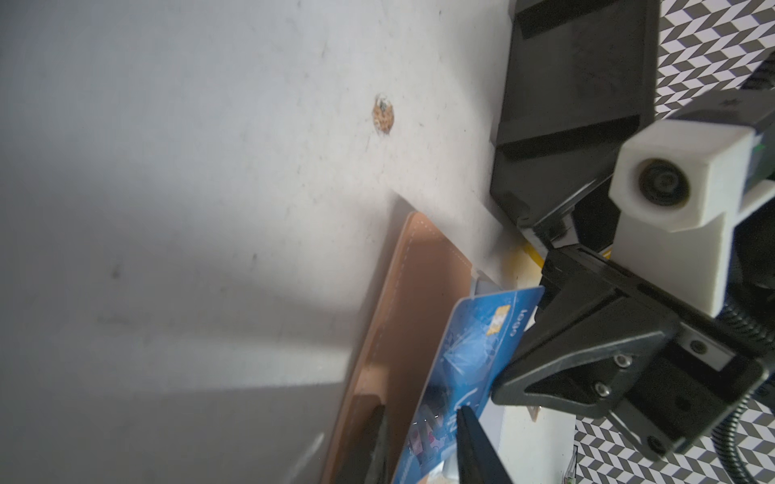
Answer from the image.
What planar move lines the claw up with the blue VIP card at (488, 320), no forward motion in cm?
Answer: right 3.1 centimetres / up 2.0 centimetres
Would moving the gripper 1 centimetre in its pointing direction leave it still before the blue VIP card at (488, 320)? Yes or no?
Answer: yes
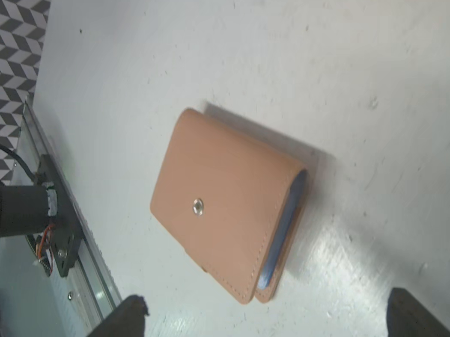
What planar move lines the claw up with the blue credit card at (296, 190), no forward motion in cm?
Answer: right 2.9 centimetres / up 0.4 centimetres
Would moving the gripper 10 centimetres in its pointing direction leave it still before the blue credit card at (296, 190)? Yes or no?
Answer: no
